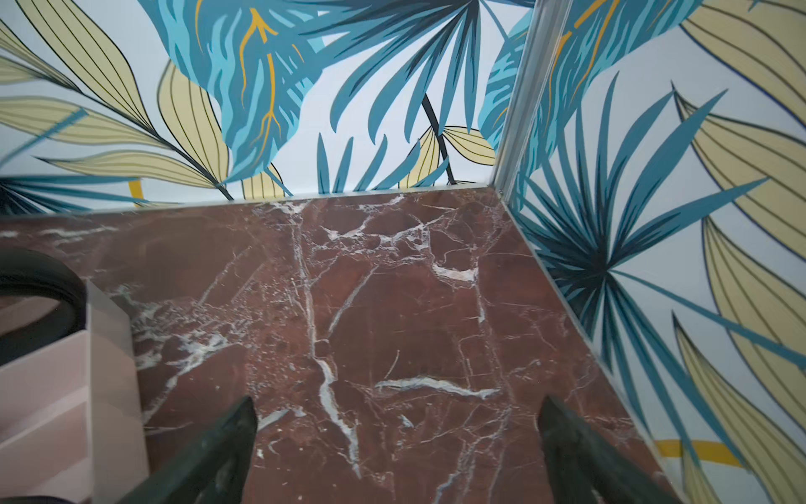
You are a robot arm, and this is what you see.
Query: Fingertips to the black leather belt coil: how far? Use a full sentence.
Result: The distance from the fingertips to the black leather belt coil is 35.2 cm.
